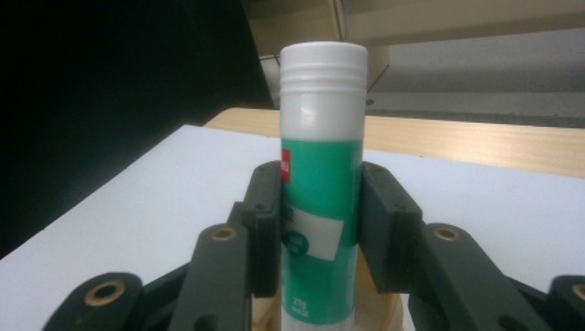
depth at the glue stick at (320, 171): 0.08 m
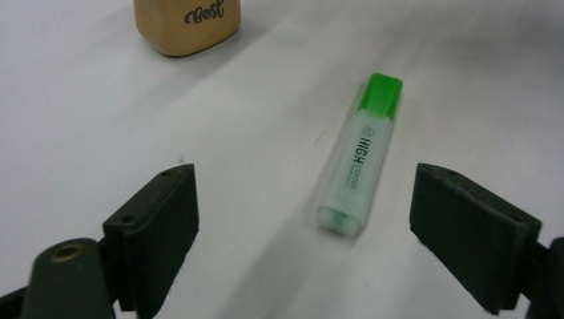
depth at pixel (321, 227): 0.16 m
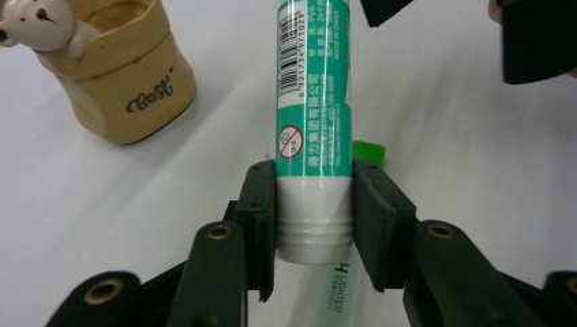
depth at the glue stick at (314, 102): 0.08 m
